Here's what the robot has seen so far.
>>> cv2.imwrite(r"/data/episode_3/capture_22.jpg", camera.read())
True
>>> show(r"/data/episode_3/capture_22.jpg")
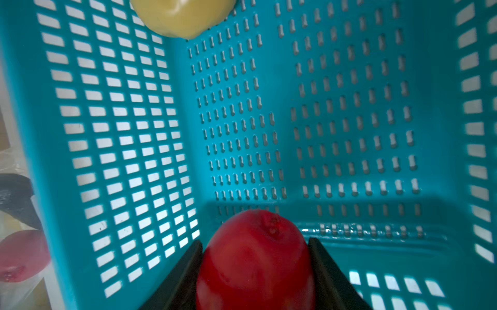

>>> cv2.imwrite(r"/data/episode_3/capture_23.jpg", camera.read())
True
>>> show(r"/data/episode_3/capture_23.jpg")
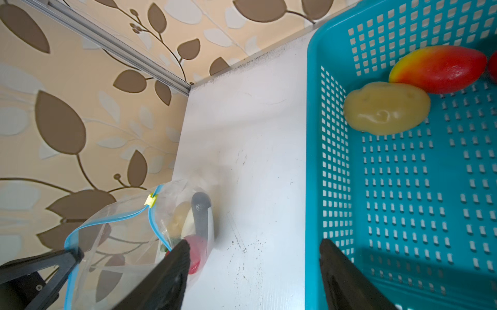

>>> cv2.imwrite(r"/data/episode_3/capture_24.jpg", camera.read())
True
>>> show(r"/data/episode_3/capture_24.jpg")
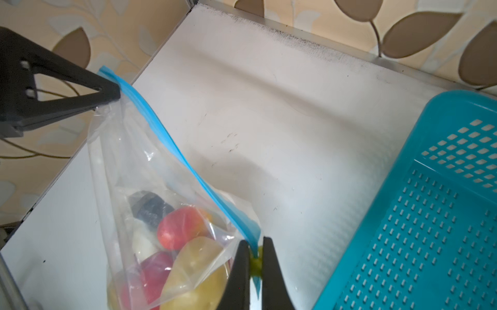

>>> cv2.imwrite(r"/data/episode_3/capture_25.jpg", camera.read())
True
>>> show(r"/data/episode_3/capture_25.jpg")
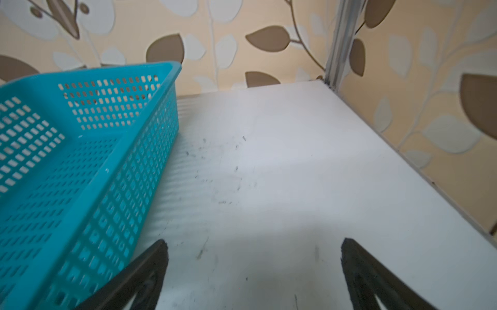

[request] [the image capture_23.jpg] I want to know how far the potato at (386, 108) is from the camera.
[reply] 21.5 cm
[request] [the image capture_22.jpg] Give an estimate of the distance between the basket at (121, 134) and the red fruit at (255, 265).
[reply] 13.2 cm
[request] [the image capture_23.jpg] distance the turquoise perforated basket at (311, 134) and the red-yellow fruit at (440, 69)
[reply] 16.2 cm
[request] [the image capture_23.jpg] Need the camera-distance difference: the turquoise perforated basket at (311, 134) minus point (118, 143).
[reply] -32.6 cm
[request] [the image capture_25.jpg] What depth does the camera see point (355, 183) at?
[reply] 23.0 cm
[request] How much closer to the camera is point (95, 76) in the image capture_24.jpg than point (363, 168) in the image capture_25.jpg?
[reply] 7.3 cm
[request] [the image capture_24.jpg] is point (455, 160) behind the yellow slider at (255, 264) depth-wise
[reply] yes
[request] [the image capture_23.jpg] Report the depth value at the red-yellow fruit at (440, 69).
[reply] 20.1 cm
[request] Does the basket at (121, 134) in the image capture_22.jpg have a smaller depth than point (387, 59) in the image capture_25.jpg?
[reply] yes
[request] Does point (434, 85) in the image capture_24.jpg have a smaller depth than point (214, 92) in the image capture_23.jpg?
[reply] yes
